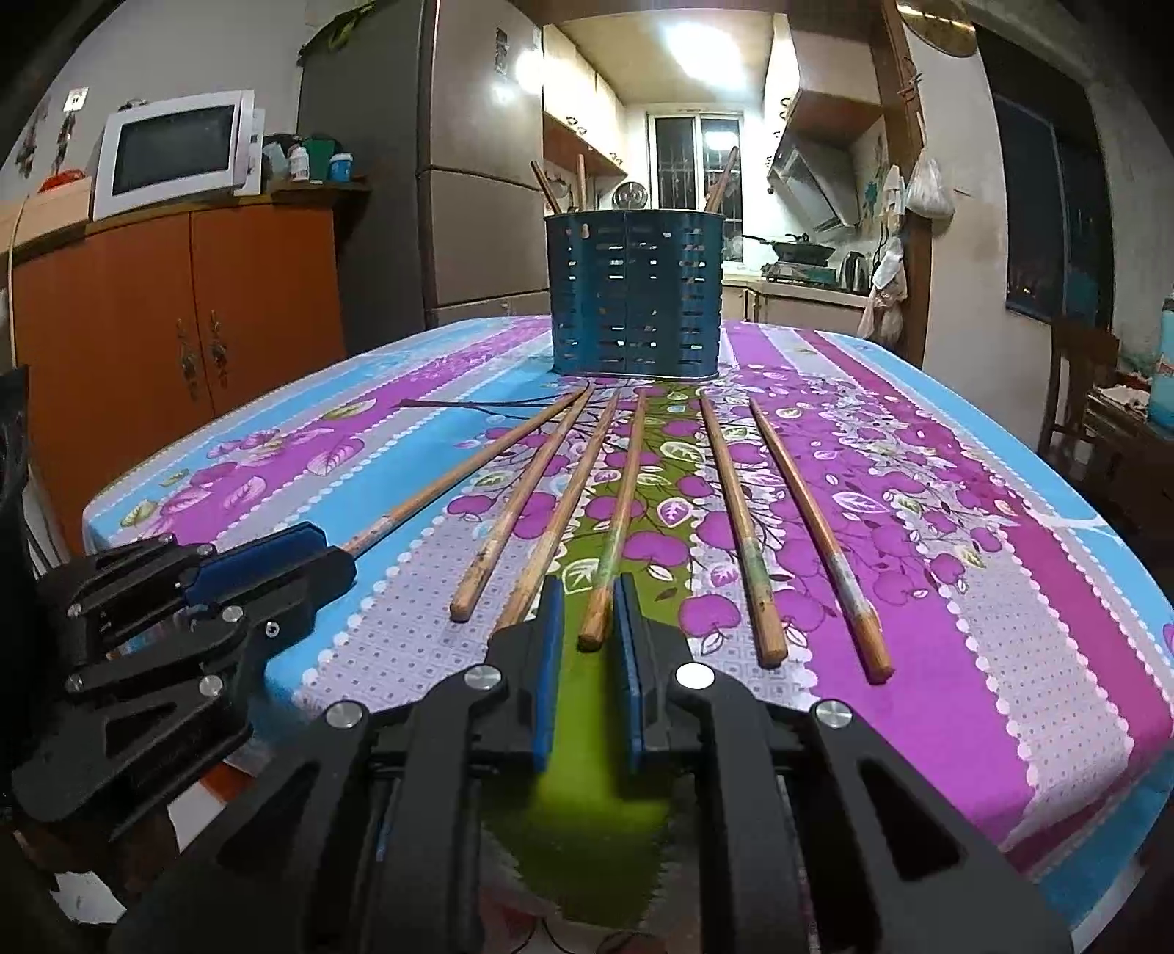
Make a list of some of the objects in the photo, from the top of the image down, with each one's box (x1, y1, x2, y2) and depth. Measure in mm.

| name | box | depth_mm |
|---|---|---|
| range hood | [769, 136, 860, 236] | 1639 |
| dark green plastic basket | [546, 210, 723, 379] | 329 |
| black wok | [744, 233, 835, 266] | 1873 |
| wooden chopstick | [450, 387, 594, 622] | 128 |
| wooden chopstick | [342, 388, 586, 558] | 154 |
| wooden chopstick | [495, 390, 620, 631] | 126 |
| wooden chopstick | [700, 393, 788, 669] | 107 |
| wooden chopstick | [578, 394, 646, 652] | 115 |
| wooden chopstick | [751, 400, 894, 685] | 108 |

